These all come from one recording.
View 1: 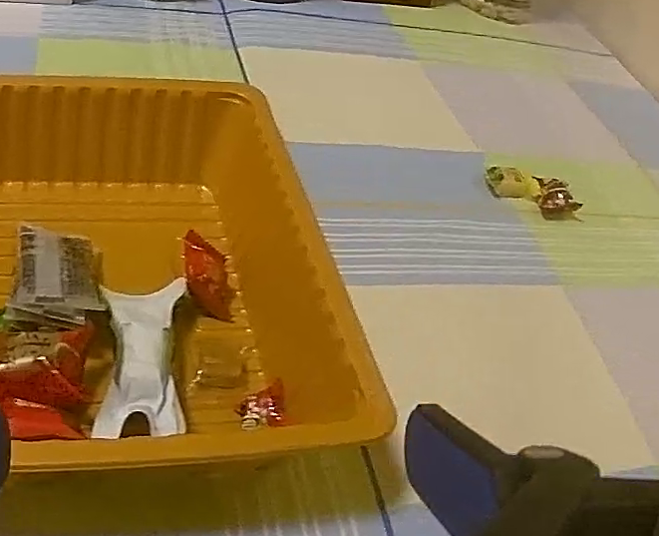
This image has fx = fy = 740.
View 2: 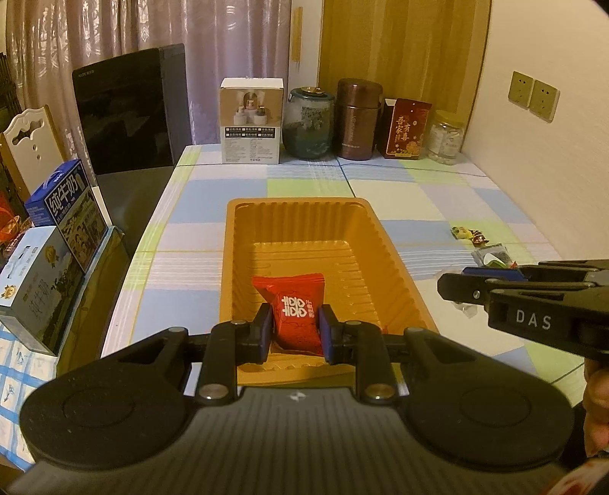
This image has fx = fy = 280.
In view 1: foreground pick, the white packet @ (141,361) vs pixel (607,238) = the white packet @ (141,361)
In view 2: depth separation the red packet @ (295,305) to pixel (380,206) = 38.4 cm
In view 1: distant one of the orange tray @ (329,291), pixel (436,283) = pixel (436,283)
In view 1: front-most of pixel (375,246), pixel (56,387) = pixel (56,387)
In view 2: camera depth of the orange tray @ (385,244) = 36.0 cm
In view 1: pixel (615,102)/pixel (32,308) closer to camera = pixel (32,308)
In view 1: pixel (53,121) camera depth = 43.1 cm
